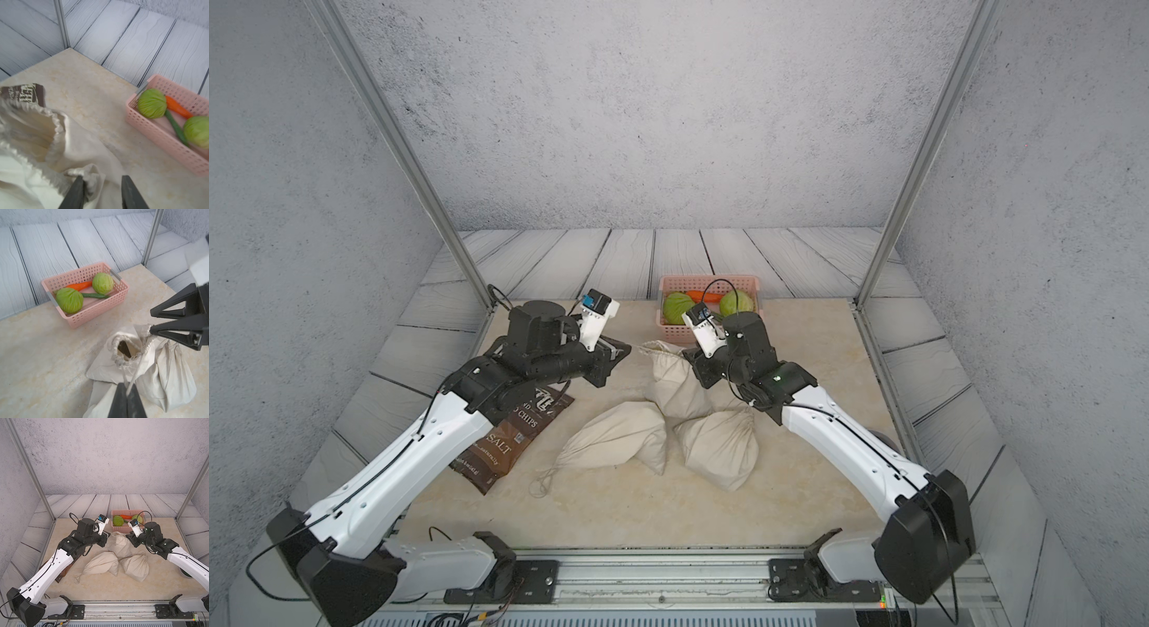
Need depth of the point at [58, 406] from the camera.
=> ~0.331 metres
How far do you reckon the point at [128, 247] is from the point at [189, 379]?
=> ~0.637 metres
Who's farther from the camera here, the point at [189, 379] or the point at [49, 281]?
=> the point at [49, 281]
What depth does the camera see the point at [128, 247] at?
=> ~0.647 metres
